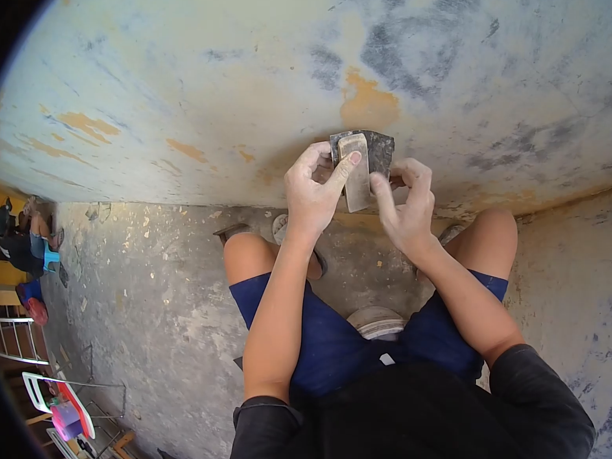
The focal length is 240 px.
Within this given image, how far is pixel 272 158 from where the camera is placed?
468 millimetres

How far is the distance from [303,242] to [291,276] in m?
0.052

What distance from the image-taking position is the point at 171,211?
1.037 m

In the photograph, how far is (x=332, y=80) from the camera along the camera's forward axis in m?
0.224

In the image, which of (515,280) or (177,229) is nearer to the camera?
(515,280)

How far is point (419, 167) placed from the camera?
262mm

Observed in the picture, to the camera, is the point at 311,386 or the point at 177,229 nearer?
the point at 311,386

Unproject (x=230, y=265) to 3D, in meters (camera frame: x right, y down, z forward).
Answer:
(-0.132, 0.061, 0.402)

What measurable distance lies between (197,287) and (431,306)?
926mm

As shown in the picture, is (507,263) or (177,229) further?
(177,229)

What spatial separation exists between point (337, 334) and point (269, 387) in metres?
0.173

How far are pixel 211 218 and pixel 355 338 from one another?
31.32 inches

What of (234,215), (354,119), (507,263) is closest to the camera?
(354,119)

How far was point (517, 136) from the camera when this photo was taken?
221 mm

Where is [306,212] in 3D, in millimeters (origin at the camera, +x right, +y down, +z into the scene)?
(1, -21, 307)

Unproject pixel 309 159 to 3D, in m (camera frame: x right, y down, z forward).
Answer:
(0.003, -0.091, 0.307)

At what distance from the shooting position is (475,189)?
0.459 meters

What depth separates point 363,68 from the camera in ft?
0.647

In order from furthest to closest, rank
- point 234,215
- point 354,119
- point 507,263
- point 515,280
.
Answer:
point 234,215 > point 515,280 > point 507,263 > point 354,119

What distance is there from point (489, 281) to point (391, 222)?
229mm

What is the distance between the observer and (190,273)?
98.5cm

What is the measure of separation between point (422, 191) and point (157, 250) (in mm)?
1178

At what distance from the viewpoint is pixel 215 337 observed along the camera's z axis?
939mm
